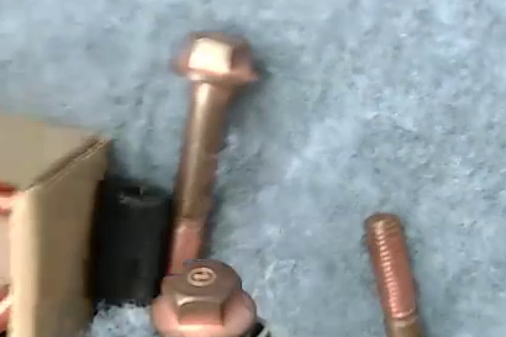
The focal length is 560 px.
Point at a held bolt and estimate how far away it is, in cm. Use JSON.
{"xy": [204, 303], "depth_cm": 11.0}
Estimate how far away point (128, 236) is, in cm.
13.8
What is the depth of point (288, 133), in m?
0.139
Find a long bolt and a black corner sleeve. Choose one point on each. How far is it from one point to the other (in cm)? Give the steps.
Long bolt: at (204, 141), depth ≈ 13.0 cm
Black corner sleeve: at (128, 240), depth ≈ 13.8 cm
Difference in the image plane ≈ 3.0 cm
Depth difference = 13.8 - 13.0 = 0.8 cm
Total distance = sqrt(difference in the image plane^2 + depth difference^2) = sqrt(3.0^2 + 0.8^2) = 3.1 cm
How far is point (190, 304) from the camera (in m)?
0.110
